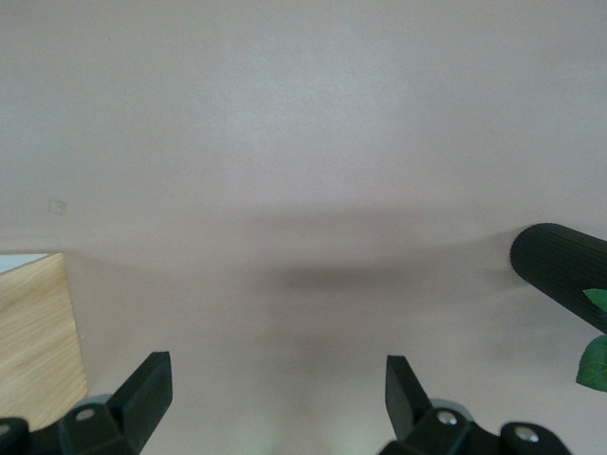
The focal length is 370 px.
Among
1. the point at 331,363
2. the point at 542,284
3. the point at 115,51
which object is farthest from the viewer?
the point at 331,363

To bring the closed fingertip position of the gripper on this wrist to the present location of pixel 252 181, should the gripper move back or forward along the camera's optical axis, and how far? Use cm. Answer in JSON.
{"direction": "forward", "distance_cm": 37.6}

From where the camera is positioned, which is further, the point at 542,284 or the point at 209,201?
the point at 209,201

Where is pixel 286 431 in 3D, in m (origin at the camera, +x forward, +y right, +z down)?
(0.635, -0.033, 0.353)

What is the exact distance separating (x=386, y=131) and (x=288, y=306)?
30.3cm

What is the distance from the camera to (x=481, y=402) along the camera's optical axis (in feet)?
1.985

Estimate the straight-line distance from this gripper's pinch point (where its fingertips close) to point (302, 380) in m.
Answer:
0.487

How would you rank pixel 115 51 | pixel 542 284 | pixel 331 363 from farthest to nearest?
pixel 331 363 → pixel 115 51 → pixel 542 284

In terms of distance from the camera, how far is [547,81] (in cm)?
49.2

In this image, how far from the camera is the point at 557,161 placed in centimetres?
51.5

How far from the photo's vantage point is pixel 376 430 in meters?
0.626

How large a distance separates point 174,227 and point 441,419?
51.7cm

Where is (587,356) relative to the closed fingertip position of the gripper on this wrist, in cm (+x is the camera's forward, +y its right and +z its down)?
(16.9, 26.8, 5.7)

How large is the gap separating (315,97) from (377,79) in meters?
0.088

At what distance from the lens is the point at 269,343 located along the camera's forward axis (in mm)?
598

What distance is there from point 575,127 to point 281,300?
1.606 ft

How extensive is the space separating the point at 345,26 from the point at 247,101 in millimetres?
167

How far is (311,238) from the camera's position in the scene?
21.85 inches

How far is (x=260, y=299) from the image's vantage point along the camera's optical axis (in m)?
0.581

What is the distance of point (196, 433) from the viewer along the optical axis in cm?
64.4

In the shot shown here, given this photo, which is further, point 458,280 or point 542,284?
point 458,280

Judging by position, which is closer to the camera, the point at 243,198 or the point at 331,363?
the point at 243,198

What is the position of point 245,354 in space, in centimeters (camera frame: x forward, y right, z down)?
(60.4, -10.0, 20.8)

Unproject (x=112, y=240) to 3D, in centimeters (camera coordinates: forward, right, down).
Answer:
(57.0, -30.2, 1.8)

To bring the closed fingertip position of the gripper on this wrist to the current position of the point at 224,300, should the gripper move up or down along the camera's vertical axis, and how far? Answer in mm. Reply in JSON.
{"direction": "down", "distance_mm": 55}

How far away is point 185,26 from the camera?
0.497m

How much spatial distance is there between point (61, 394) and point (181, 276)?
0.266 metres
